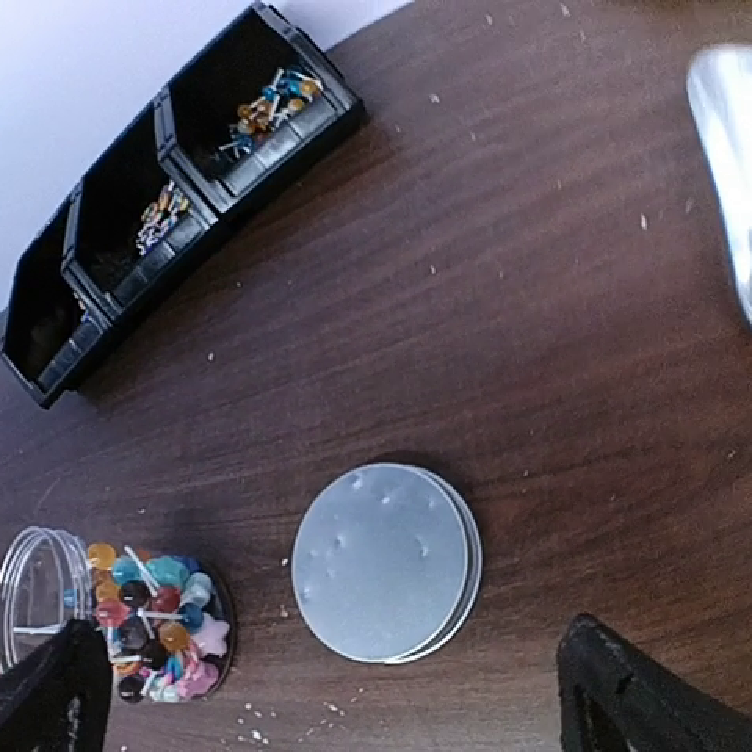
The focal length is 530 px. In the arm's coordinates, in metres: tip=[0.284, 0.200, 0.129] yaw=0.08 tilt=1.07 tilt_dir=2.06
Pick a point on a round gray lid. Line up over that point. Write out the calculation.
Round gray lid: at (379, 571)
Going straight down, the gripper lands at: (512, 640)
Error right in the image ≈ -0.048 m
Error up in the image ≈ 0.033 m
Image right, in the arm's axes = (cos(yaw), sin(yaw)) = (cos(0.08), sin(0.08)) = (0.997, 0.080)
Image up, in the arm's axes = (-sin(yaw), cos(yaw)) = (-0.080, 0.997)
Move = error right * image right + error up * image up = -0.048 * (0.997, 0.080) + 0.033 * (-0.080, 0.997) = (-0.050, 0.029) m
Goal = tip + move = (0.284, 0.200) + (-0.050, 0.029) = (0.234, 0.229) m
Length of the move = sqrt((-0.050)^2 + 0.029^2) = 0.058 m
Lined up to begin with (within 0.02 m)? 0.058 >= 0.02, so no
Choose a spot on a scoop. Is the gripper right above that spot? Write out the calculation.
Scoop: at (733, 124)
Going straight down, the gripper lands at: (512, 640)
Error right in the image ≈ 0.132 m
Error up in the image ≈ 0.134 m
Image right, in the arm's axes = (cos(yaw), sin(yaw)) = (cos(0.08), sin(0.08)) = (0.997, 0.080)
Image up, in the arm's axes = (-sin(yaw), cos(yaw)) = (-0.080, 0.997)
Move = error right * image right + error up * image up = 0.132 * (0.997, 0.080) + 0.134 * (-0.080, 0.997) = (0.121, 0.144) m
Goal = tip + move = (0.284, 0.200) + (0.121, 0.144) = (0.405, 0.344) m
Length of the move = sqrt(0.121^2 + 0.144^2) = 0.188 m
Lined up (within 0.02 m)? 0.188 >= 0.02, so no
